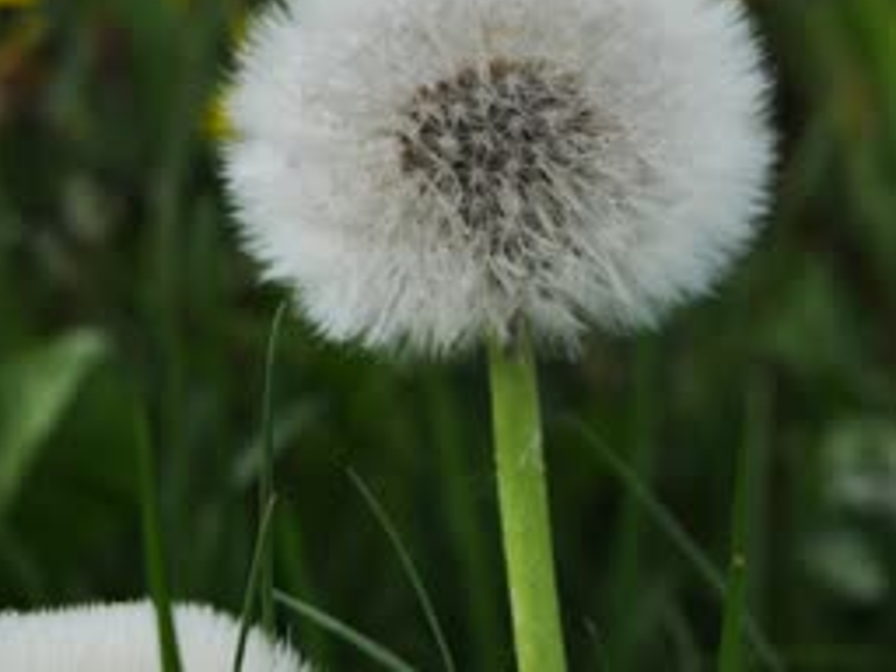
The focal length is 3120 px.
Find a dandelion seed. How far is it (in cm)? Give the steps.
Position in the image: (502, 124)
Opposite edges: (229, 166), (761, 89)
Span in pixels = sqrt((761 - 229)**2 + (166 - 89)**2) = 538 px
Real span ~ 4.6 cm
Depth = focal length * real span / span in pixels = 3120 * 4.6 / 538 = 26.7 cm
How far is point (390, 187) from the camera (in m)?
0.264
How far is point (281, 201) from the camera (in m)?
0.266
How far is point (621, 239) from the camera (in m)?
0.265
